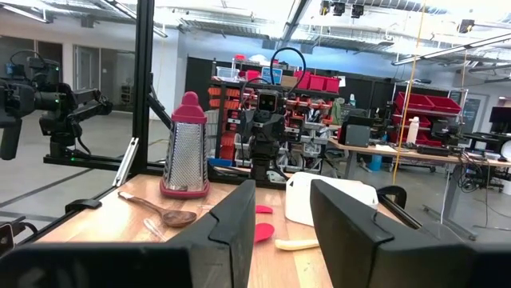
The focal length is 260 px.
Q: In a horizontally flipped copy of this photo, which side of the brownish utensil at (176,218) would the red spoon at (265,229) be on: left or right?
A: left
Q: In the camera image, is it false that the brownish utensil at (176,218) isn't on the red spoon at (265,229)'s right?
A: no
